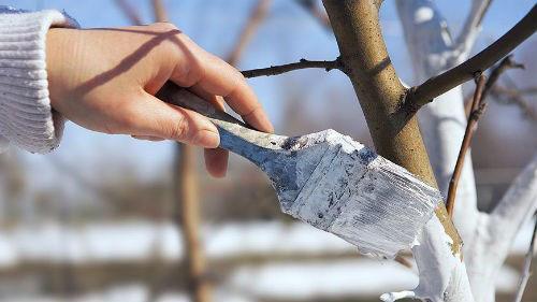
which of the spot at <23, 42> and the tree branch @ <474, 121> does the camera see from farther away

the tree branch @ <474, 121>

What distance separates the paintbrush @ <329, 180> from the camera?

66.5 cm

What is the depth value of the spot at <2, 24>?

68.8 cm

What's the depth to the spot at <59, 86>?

66.3 cm

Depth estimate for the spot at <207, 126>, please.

68.9 cm

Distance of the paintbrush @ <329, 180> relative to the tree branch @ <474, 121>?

19.1 cm

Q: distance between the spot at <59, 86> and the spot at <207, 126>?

9.8 cm

